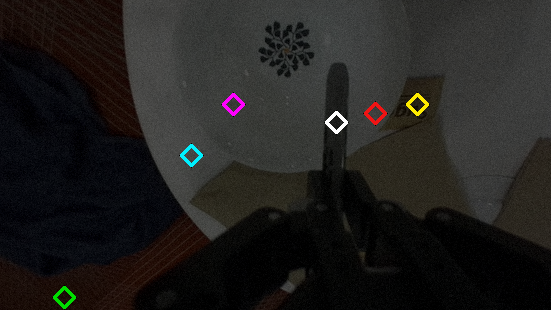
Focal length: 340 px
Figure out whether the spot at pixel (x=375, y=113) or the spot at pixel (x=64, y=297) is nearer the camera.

spot at pixel (x=375, y=113)

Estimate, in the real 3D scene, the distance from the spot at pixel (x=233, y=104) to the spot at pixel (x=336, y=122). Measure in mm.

113

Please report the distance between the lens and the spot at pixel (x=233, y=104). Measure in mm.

258

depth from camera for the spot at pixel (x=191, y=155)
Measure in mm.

313

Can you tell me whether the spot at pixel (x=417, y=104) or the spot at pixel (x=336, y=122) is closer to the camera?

spot at pixel (x=336, y=122)

